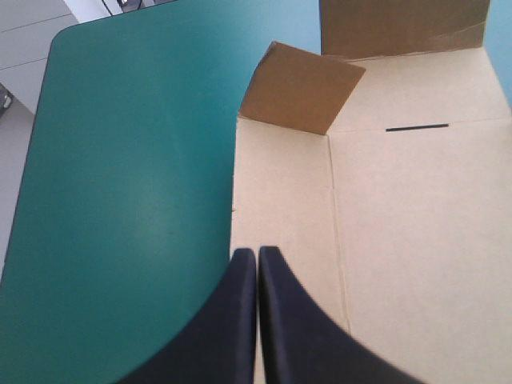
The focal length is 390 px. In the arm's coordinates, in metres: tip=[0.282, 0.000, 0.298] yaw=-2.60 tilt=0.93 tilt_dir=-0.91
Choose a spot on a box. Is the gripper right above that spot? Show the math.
Box: at (413, 207)
Spot straight below the gripper: (305, 363)
Offset right in the image ≈ 0.108 m
Offset up in the image ≈ 0.122 m
Image right, in the arm's axes = (cos(yaw), sin(yaw)) = (cos(-2.60), sin(-2.60)) = (-0.857, -0.516)
Image up, in the arm's axes = (-sin(yaw), cos(yaw)) = (0.516, -0.857)
Move = offset right × image right + offset up × image up = 0.108 × (-0.857, -0.516) + 0.122 × (0.516, -0.857) = (-0.030, -0.160) m
Goal = tip + move = (0.282, 0.000) + (-0.030, -0.160) = (0.252, -0.160) m
Length of the move = √((-0.030)² + (-0.160)²) = 0.163 m
Lined up (within 0.02 m)? 0.163 ≥ 0.02, so no
